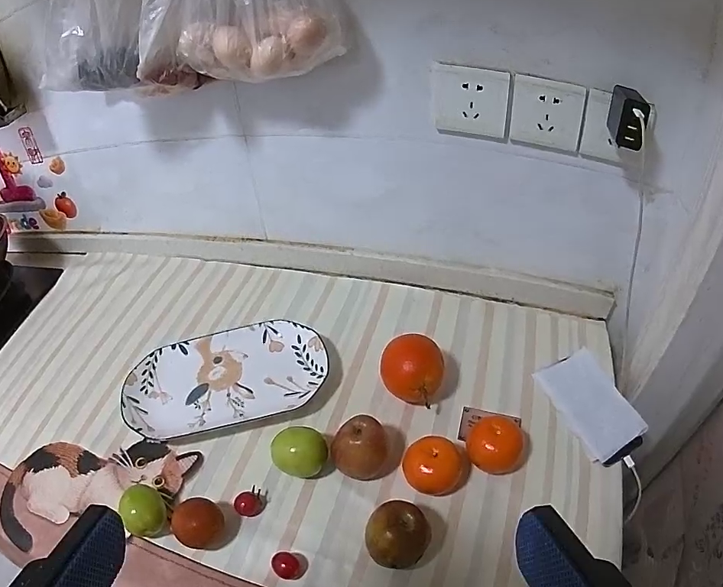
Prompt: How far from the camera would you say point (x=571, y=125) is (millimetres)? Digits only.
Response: 502

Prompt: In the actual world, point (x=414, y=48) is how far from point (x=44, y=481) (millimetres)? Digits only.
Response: 704

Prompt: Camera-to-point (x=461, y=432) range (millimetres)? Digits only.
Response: 525

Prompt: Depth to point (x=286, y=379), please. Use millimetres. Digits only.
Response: 583

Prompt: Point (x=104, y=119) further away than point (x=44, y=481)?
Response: yes

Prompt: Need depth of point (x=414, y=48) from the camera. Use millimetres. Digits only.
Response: 498

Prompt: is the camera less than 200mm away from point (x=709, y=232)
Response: no

